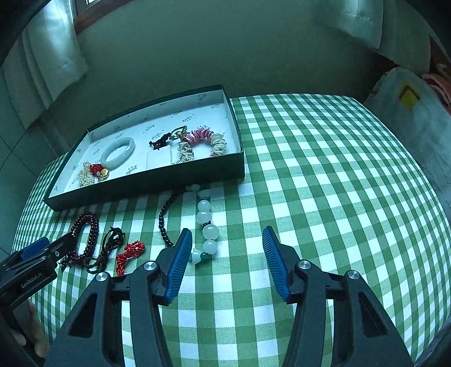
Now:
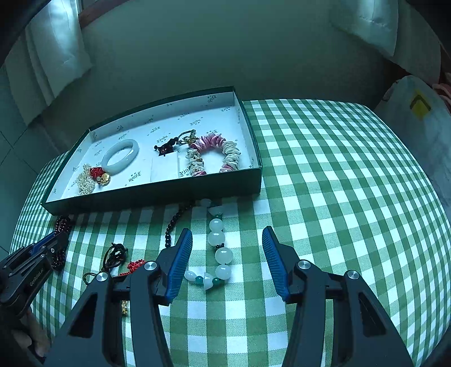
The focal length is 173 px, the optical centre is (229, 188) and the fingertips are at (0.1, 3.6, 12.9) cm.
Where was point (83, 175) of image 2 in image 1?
[83, 172]
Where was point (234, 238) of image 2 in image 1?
[221, 217]
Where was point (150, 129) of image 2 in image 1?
[145, 127]
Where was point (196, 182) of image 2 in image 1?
[186, 168]
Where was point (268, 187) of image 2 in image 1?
[252, 172]
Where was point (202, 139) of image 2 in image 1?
[192, 133]
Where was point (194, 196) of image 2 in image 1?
[185, 182]
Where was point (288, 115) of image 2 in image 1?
[274, 109]
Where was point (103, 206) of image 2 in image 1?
[102, 198]
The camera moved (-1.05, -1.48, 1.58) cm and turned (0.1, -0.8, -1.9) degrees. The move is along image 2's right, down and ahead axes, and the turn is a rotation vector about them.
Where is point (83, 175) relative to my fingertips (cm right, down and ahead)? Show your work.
In image 1: (83, 172)
Lens distortion: too large to triangulate
Depth by eye ≈ 19.7 cm
Right of the camera ≈ -22.9 cm
Down from the camera ≈ -2.1 cm
Offset = (right, down, depth) - fingertips = (-22.9, -2.1, 19.7) - (0.1, 3.6, 12.9) = (-23.0, -5.7, 6.8) cm
Is that point where the fingertips would close? no
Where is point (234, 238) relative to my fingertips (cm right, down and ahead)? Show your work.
In image 1: (221, 217)
Lens distortion: small
With the camera's turn undone = (221, 217) rotated by (-0.1, 0.8, 1.9) degrees = (222, 217)
Shift in y = 217 - 238 = -21 px
Pixels from centre = 217 - 188 = 29 px
Depth = (focal length * move down - pixels from centre * move ahead) / shift = (173 * (-1.48) - 29 * 1.58) / (-21) = (-256.04 - 45.82) / (-21) = -301.86 / (-21) = 14.4 cm
Right of the camera ≈ 0.5 cm
Down from the camera ≈ 4.3 cm
Offset = (right, down, depth) - fingertips = (0.5, 4.3, 14.4) - (0.1, 3.6, 12.9) = (0.4, 0.7, 1.5) cm
Is that point where the fingertips would close? maybe
